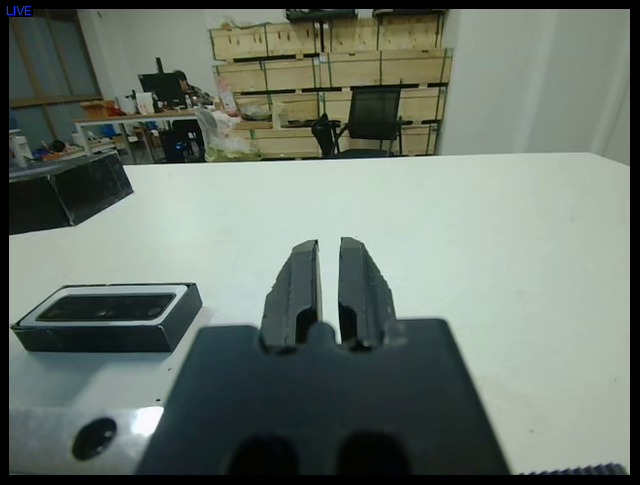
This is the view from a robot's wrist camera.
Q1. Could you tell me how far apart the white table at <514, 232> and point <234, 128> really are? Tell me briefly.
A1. approx 2.8m

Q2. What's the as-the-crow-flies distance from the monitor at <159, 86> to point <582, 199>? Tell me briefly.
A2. About 4.8m apart.

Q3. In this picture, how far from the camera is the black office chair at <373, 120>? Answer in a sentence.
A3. Its depth is about 2.3m.

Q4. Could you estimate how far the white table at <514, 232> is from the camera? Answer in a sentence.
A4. It's about 0.3m away.

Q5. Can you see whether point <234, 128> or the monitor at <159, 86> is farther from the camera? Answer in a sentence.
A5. The monitor at <159, 86> is farther.

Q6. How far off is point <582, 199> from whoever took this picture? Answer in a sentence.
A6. Its depth is about 0.4m.

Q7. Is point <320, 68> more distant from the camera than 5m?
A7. No.

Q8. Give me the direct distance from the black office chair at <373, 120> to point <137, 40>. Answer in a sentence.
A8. It comes to 5.0m.

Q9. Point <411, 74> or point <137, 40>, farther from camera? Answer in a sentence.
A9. I think point <137, 40>.

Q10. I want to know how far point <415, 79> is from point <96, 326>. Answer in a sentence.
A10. It's about 2.8m.

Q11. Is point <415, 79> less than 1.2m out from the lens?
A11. No.

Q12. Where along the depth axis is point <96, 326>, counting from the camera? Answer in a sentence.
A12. The depth is 0.2m.

